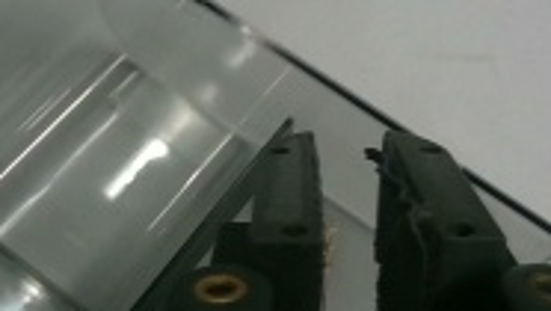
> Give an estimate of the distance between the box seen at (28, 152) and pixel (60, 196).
1.5 centimeters.
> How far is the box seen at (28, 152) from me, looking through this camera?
16.3 centimeters.
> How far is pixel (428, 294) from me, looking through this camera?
7.6 centimeters.
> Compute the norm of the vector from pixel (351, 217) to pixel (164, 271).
4.8 centimeters.
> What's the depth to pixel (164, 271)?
15.3 centimeters.
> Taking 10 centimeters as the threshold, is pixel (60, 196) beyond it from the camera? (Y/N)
Y.
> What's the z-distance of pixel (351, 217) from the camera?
16.2 centimeters.
